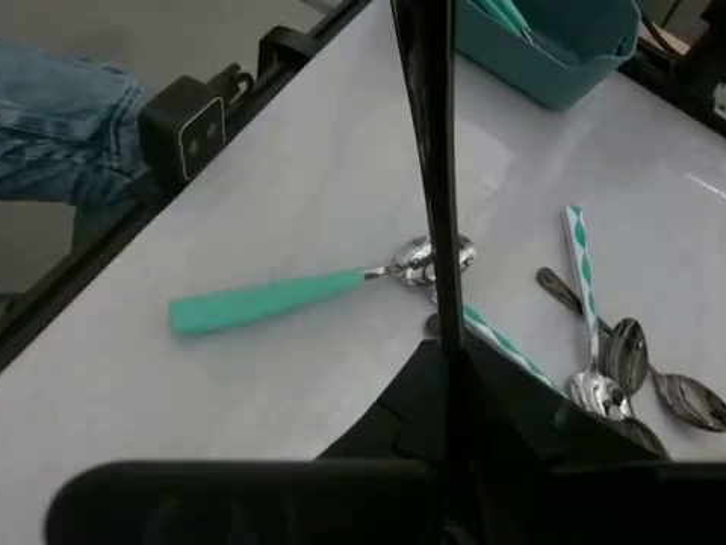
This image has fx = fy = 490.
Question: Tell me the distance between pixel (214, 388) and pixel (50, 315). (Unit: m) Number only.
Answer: 0.087

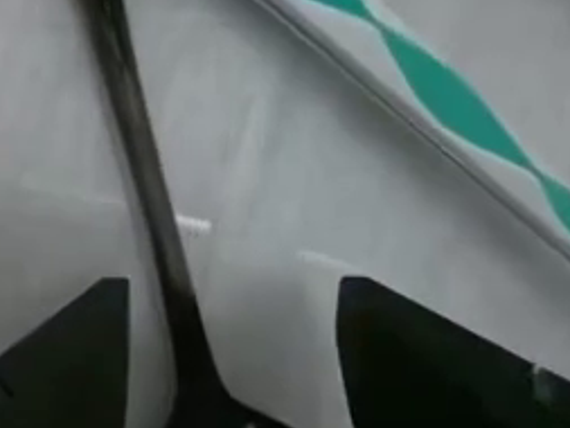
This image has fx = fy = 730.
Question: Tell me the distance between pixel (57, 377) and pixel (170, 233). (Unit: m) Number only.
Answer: 0.041

